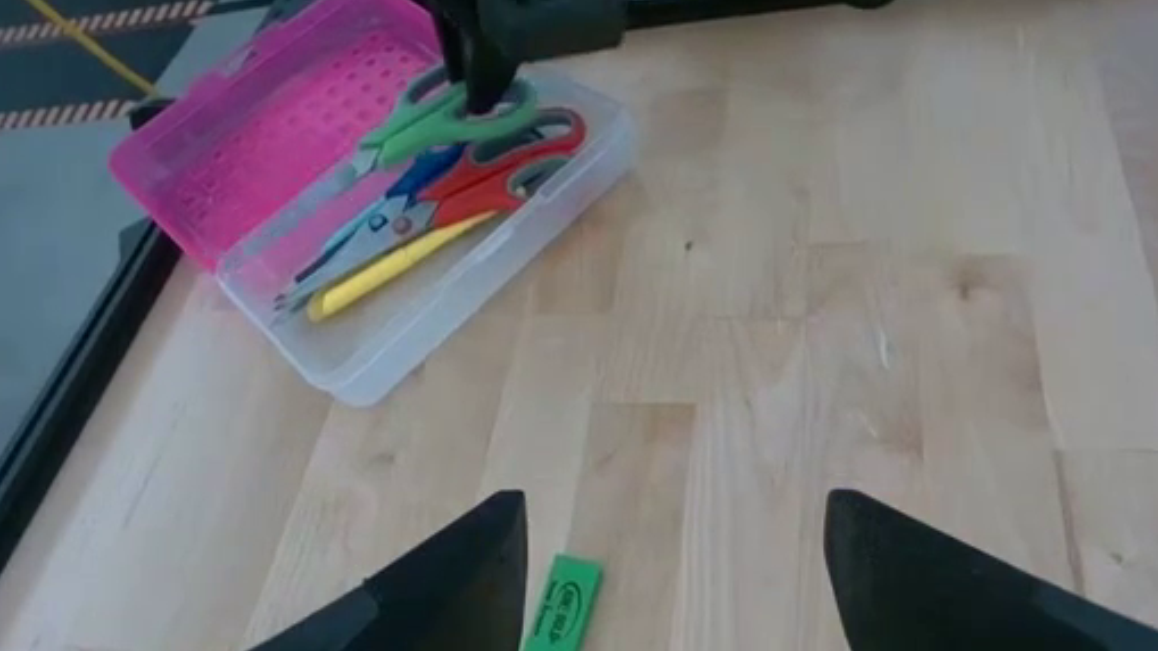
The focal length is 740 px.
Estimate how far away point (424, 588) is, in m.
0.075
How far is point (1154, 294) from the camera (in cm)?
30.1
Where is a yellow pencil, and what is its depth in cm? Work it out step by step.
Position in the image: (401, 260)
Endpoints: (307, 314), (489, 211)
Span in pixels = √((489 - 307)² + (314 - 211)²) = 209 px
Actual span ≈ 11.3 cm
Depth = focal length · actual span / span in pixels = 740 · 11.3 / 209 = 40.0 cm
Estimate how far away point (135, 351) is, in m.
0.435
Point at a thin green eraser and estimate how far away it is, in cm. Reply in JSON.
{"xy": [558, 620], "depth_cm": 28.5}
